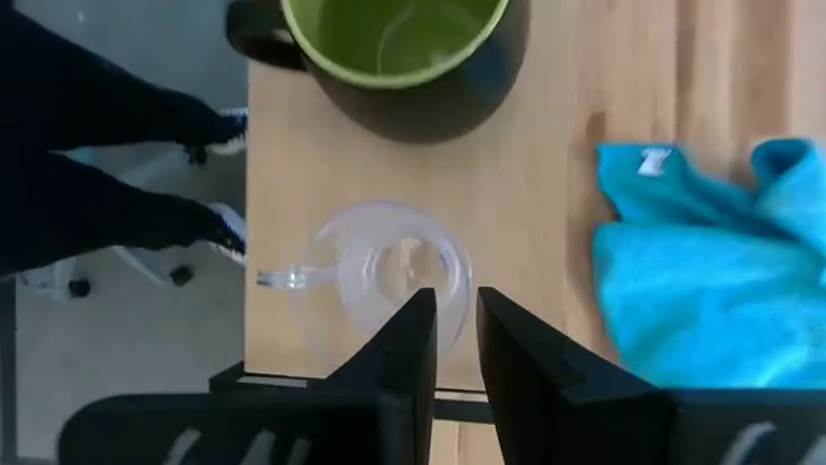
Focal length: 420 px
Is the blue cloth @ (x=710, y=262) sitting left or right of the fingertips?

Right.

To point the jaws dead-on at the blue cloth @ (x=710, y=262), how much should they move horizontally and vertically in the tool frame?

225 mm to the right; 86 mm down.

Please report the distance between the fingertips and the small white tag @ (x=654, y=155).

Approx. 325 mm.

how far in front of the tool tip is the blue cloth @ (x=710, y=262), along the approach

Approx. 214 mm.

